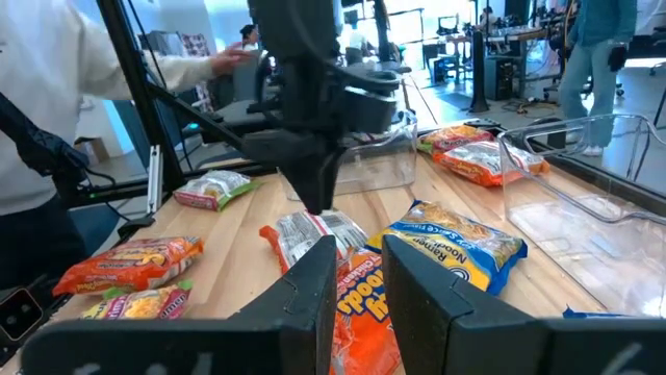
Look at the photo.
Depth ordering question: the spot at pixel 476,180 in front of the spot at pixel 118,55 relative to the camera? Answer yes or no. Yes.
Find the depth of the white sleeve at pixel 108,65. 0.704 meters.
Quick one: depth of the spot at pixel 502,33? 3.945 meters.
